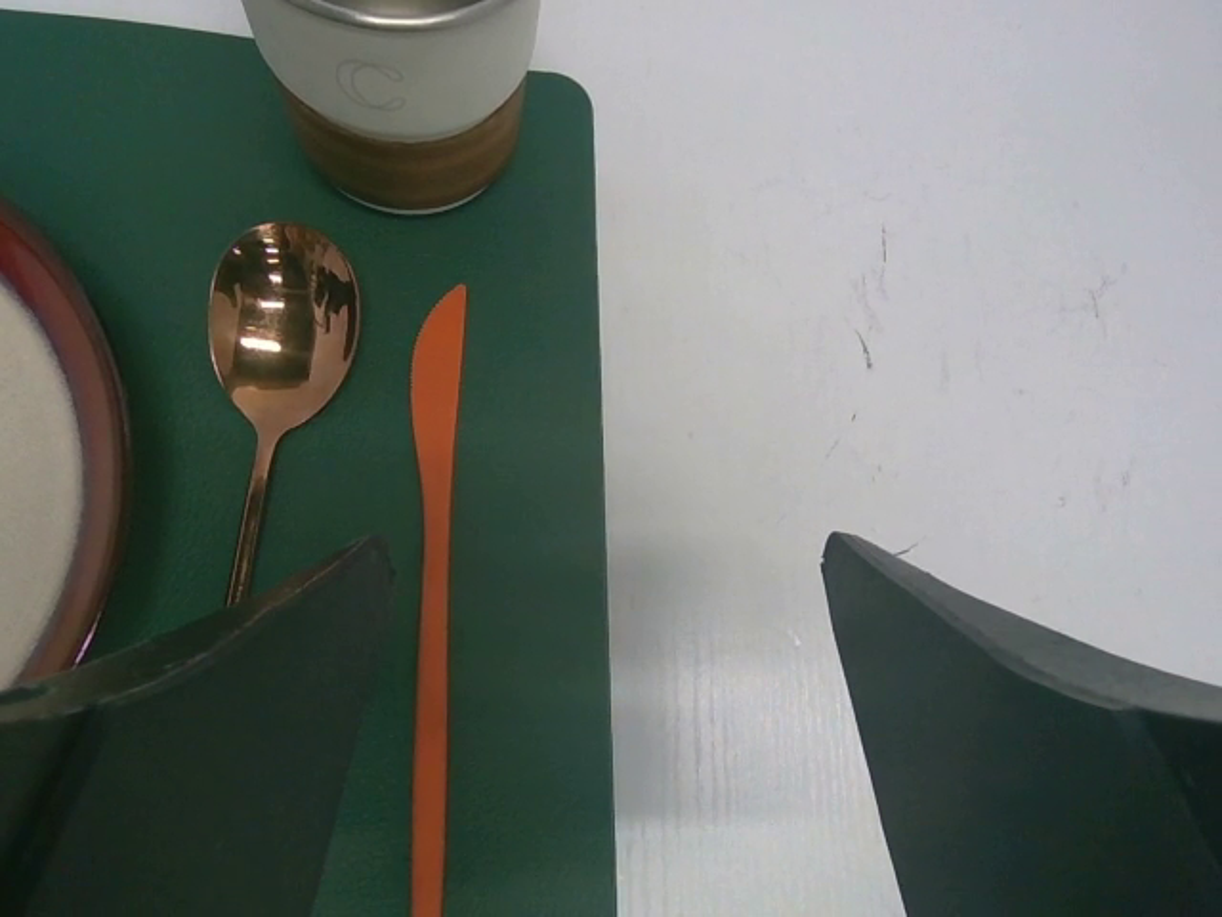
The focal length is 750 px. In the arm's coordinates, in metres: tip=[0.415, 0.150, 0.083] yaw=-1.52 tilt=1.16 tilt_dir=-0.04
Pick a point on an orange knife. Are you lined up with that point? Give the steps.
Orange knife: pixel (436, 575)
Where the gripper would land if lowered vertically: (566, 591)
Error right in the picture ≈ -0.037 m
Error up in the picture ≈ 0.004 m
Picture right, in the arm's axes = (cos(yaw), sin(yaw)) = (cos(-1.52), sin(-1.52)) = (0.051, -0.999)
Picture up, in the arm's axes = (-sin(yaw), cos(yaw)) = (0.999, 0.051)
Move = error right × picture right + error up × picture up = -0.037 × (0.051, -0.999) + 0.004 × (0.999, 0.051) = (0.002, 0.037) m
Goal = tip + move = (0.415, 0.150) + (0.002, 0.037) = (0.417, 0.187) m
Distance to move = √(0.002² + 0.037²) = 0.037 m
Lined up (within 0.02 m)? 0.037 ≥ 0.02, so no
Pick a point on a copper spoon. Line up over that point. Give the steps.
Copper spoon: pixel (279, 344)
Where the gripper would land if lowered vertically: (566, 591)
Error right in the picture ≈ -0.079 m
Error up in the picture ≈ 0.061 m
Picture right, in the arm's axes = (cos(yaw), sin(yaw)) = (cos(-1.52), sin(-1.52)) = (0.051, -0.999)
Picture up, in the arm's axes = (-sin(yaw), cos(yaw)) = (0.999, 0.051)
Move = error right × picture right + error up × picture up = -0.079 × (0.051, -0.999) + 0.061 × (0.999, 0.051) = (0.057, 0.082) m
Goal = tip + move = (0.415, 0.150) + (0.057, 0.082) = (0.472, 0.232) m
Distance to move = √(0.057² + 0.082²) = 0.100 m
Already lined up (within 0.02 m)? 0.100 ≥ 0.02, so no
